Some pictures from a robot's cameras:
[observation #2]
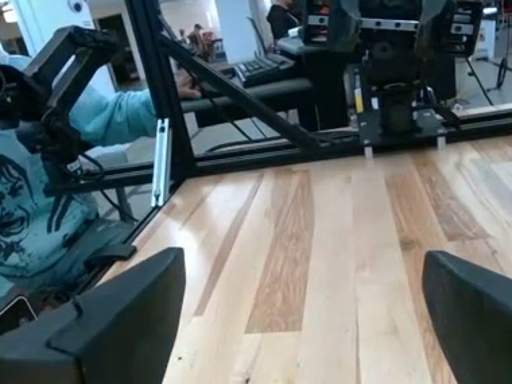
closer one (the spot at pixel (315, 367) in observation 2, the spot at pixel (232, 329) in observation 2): The spot at pixel (315, 367) in observation 2.
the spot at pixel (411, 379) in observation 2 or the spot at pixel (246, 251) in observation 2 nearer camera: The spot at pixel (411, 379) in observation 2.
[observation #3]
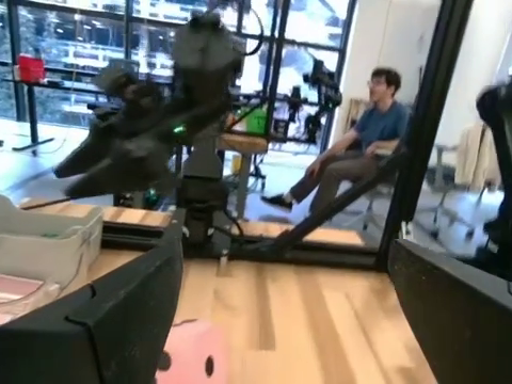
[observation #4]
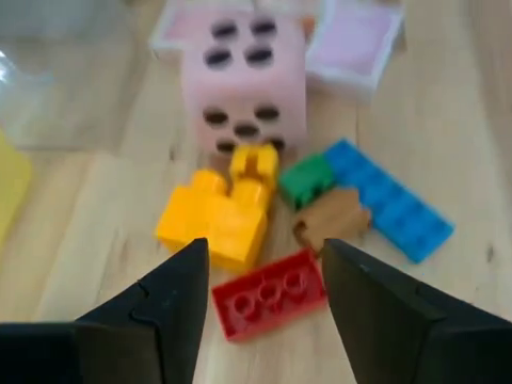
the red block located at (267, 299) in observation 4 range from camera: 20.0 centimetres.
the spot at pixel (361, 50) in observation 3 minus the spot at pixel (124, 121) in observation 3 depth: 339.7 centimetres.
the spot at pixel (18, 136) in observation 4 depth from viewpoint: 32.0 centimetres.
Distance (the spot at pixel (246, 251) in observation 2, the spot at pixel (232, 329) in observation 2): 12.8 centimetres.
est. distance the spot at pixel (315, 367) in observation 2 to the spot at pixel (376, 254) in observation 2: 15.2 centimetres.
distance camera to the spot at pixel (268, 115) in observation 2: 69.2 centimetres.
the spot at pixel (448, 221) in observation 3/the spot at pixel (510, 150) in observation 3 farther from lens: The spot at pixel (448, 221) in observation 3.
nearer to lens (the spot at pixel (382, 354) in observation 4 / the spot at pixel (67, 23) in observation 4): The spot at pixel (382, 354) in observation 4.
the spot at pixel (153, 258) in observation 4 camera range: 24.2 centimetres.
